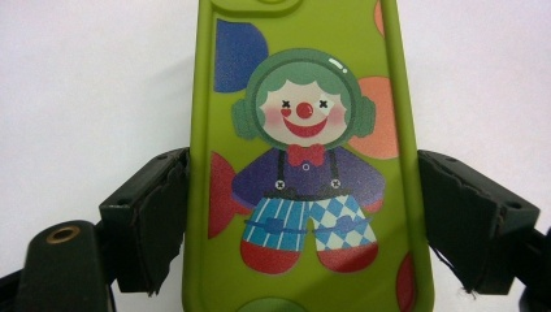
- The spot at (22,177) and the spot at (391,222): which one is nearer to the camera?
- The spot at (391,222).
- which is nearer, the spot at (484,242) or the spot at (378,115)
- The spot at (484,242).
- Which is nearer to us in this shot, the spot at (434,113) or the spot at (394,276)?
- The spot at (394,276).
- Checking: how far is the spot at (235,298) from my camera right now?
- 77 millimeters.
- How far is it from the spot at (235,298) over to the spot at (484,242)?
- 62 millimeters.
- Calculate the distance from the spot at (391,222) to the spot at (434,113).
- 115 millimeters.
